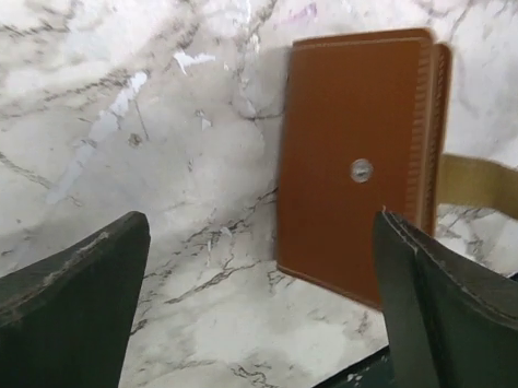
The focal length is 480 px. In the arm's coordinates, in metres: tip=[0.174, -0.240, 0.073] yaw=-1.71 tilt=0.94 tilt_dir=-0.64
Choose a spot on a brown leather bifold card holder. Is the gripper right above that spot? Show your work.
Brown leather bifold card holder: pixel (366, 165)
Going straight down, the gripper lands at: (186, 197)
Error right in the picture ≈ 0.052 m
Error up in the picture ≈ 0.015 m
Picture right, in the arm's axes = (cos(yaw), sin(yaw)) = (cos(-1.71), sin(-1.71)) = (-0.139, -0.990)
Picture up, in the arm's axes = (-sin(yaw), cos(yaw)) = (0.990, -0.139)
Move = error right × picture right + error up × picture up = 0.052 × (-0.139, -0.990) + 0.015 × (0.990, -0.139) = (0.008, -0.054) m
Goal = tip + move = (0.174, -0.240) + (0.008, -0.054) = (0.182, -0.294) m
Distance to move = √(0.008² + (-0.054)²) = 0.055 m
Lined up (within 0.02 m)? 0.055 ≥ 0.02, so no
